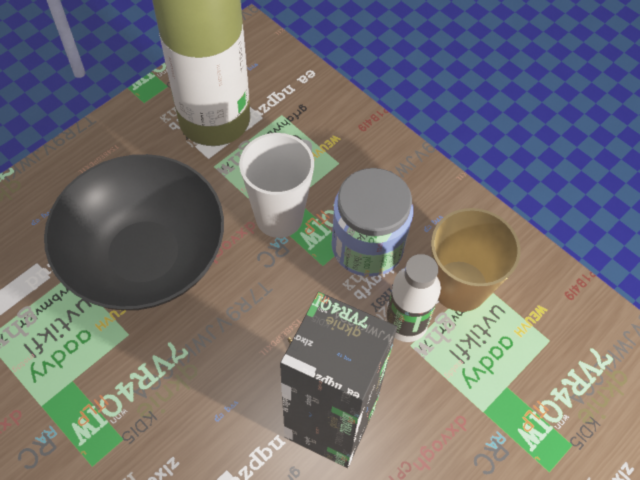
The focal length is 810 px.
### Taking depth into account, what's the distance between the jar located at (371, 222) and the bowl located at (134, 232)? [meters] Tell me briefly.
The distance is about 0.278 m.

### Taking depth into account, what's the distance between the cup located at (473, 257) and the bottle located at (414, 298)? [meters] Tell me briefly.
The distance is about 0.143 m.

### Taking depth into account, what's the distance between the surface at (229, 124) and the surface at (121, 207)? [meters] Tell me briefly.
The distance is about 0.156 m.

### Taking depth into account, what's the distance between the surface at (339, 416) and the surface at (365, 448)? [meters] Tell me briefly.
The distance is about 0.154 m.

